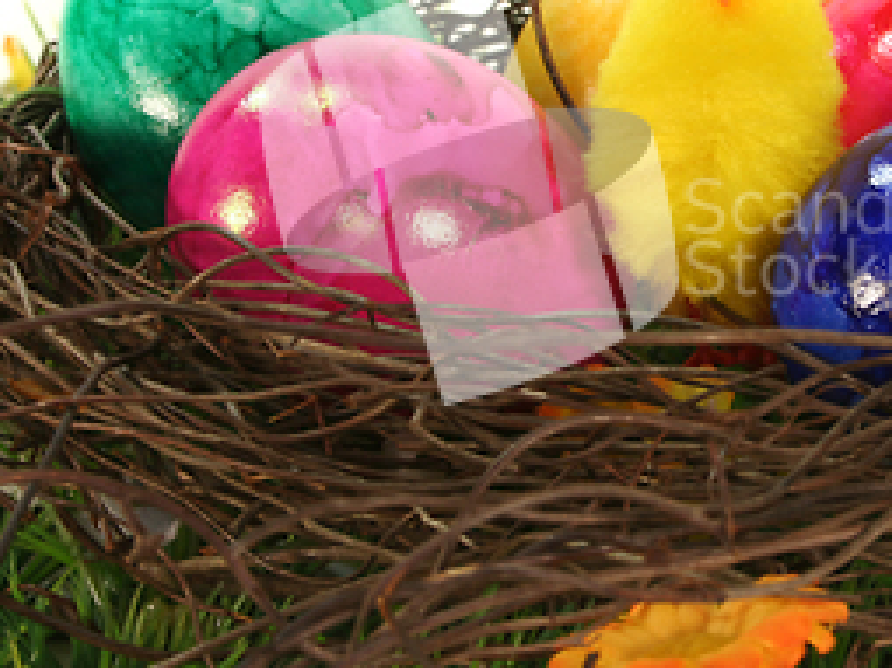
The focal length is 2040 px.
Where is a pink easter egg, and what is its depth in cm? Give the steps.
Location: (383, 180)
Edge pixels: (183, 148), (592, 239)
Size in pixels = sqrt((592 - 183)**2 + (239 - 148)**2) = 419 px
Real size ~ 5.1 cm
Depth = focal length * real size / size in pixels = 2040 * 5.1 / 419 = 24.8 cm
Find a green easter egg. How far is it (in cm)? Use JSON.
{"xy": [194, 26], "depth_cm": 27.0}
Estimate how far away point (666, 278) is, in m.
0.256
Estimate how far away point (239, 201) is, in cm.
24.6
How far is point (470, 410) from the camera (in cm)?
21.6
